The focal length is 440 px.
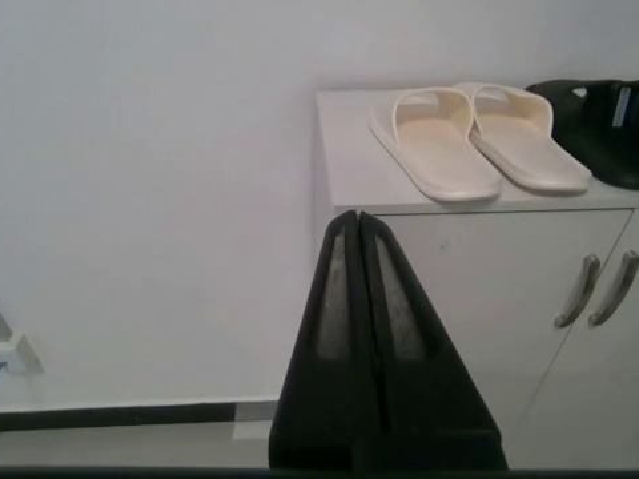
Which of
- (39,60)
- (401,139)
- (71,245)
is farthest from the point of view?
(71,245)

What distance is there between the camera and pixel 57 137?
495 millimetres

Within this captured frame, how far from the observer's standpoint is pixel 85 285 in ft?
2.028

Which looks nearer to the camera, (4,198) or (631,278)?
(631,278)

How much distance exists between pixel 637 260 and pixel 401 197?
0.686ft

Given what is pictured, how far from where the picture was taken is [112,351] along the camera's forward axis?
0.702 metres

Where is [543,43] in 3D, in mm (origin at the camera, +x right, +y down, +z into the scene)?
(256, -225, 491)

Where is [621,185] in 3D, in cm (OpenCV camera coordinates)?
(22.6, -4.0, 32.0)

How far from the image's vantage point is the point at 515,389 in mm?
448

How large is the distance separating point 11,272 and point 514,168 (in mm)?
642

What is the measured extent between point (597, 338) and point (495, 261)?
167 millimetres

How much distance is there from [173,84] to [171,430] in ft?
2.099

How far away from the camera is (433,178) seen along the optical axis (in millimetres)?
300

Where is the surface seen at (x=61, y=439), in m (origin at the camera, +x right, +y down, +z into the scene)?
(-0.477, 0.371, 0.790)

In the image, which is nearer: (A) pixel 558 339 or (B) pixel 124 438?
(A) pixel 558 339

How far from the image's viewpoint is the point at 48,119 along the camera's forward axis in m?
0.484

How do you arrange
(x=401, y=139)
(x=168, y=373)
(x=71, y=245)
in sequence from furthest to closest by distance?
(x=168, y=373) > (x=71, y=245) > (x=401, y=139)

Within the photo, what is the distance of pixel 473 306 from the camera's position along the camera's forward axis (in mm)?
362

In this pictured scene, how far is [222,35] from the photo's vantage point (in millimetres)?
454

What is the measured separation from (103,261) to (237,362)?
0.281 m

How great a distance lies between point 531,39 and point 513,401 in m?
0.405

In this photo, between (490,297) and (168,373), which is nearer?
(490,297)

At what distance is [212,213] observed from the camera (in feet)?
1.866
